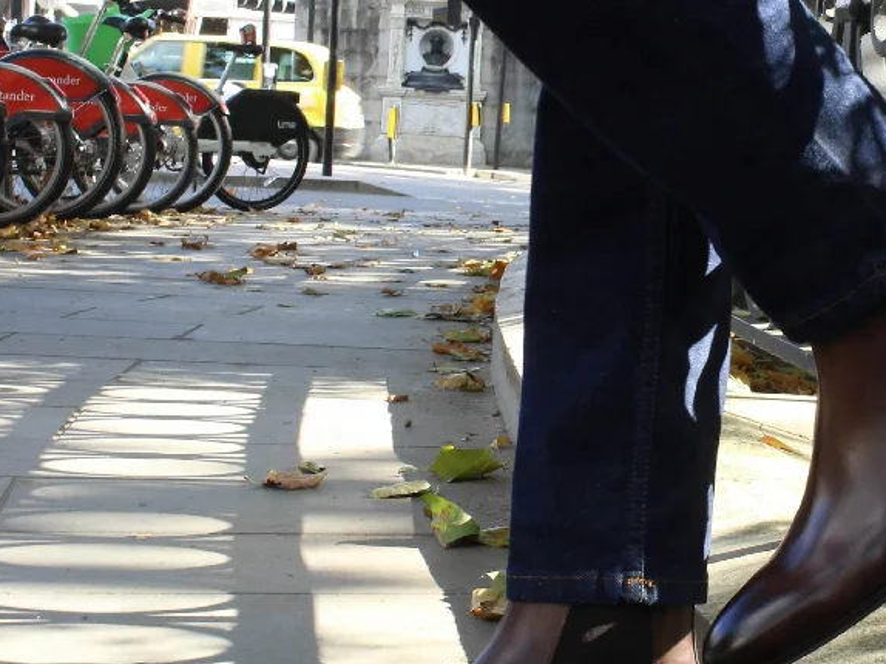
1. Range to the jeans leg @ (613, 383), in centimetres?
151.0
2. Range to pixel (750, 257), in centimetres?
138.4
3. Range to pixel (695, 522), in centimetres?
152.8
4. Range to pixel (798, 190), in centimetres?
137.0
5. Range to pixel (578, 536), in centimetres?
150.9
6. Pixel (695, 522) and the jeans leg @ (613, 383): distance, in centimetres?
10.1
